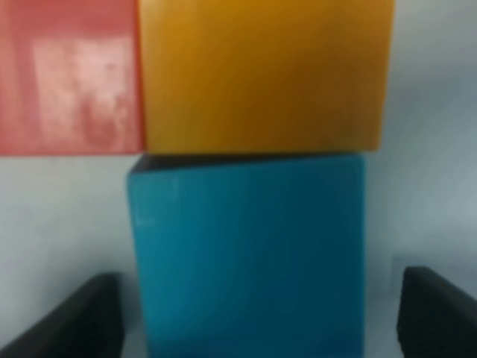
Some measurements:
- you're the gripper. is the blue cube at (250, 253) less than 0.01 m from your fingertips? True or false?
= false
